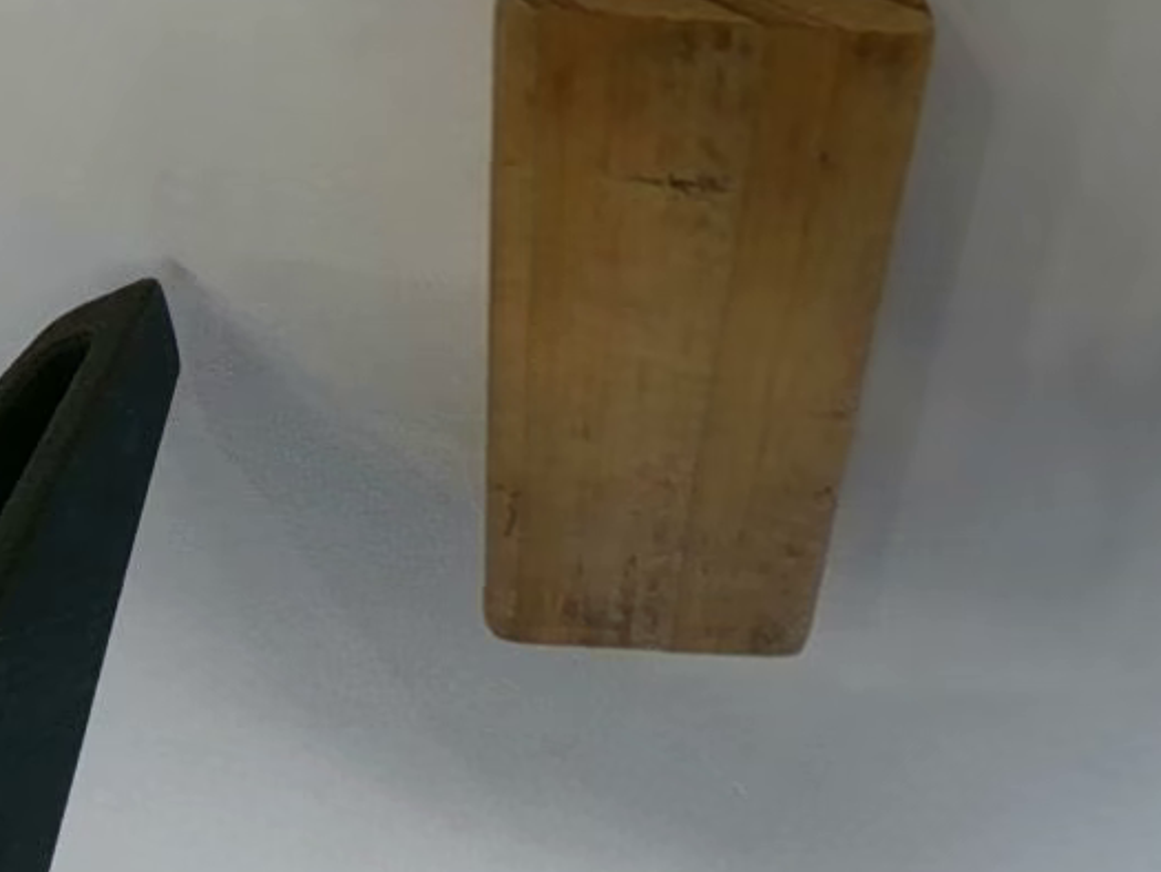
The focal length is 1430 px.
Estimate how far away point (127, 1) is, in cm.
11.5
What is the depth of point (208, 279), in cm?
12.9
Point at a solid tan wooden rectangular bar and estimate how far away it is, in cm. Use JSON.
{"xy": [708, 67], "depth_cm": 10.0}
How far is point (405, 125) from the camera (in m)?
0.12
